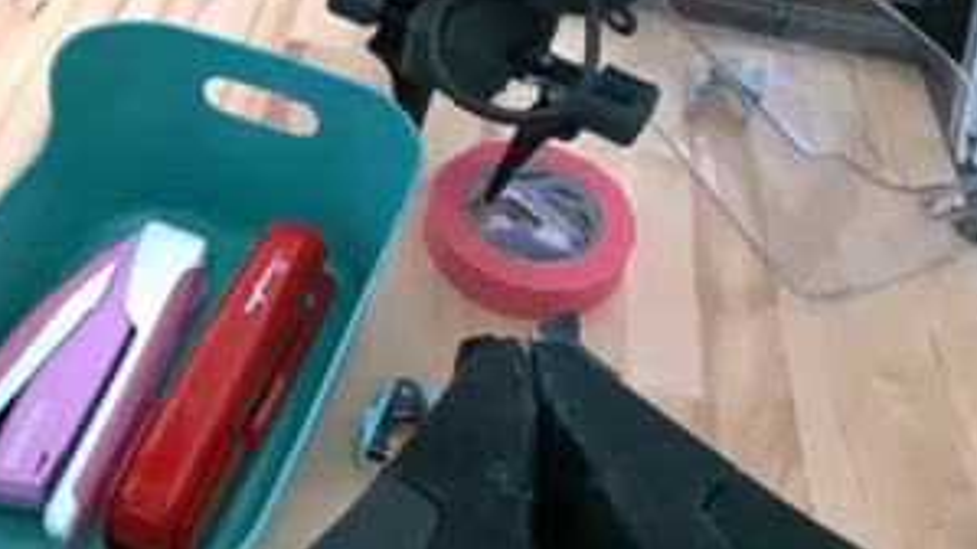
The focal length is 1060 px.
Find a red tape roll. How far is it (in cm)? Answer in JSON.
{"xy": [517, 285], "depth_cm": 56.8}
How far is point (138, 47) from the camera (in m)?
0.518
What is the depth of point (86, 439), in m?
0.450
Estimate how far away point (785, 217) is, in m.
0.643
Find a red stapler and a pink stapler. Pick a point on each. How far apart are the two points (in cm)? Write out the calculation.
Red stapler: at (214, 416), depth ≈ 44.7 cm
Pink stapler: at (70, 370), depth ≈ 47.0 cm
Offset across the image ≈ 7.1 cm
Depth offset = 47.0 - 44.7 = 2.3 cm
Distance = sqrt(offset across the image^2 + depth offset^2) = sqrt(7.1^2 + 2.3^2) = 7.5 cm
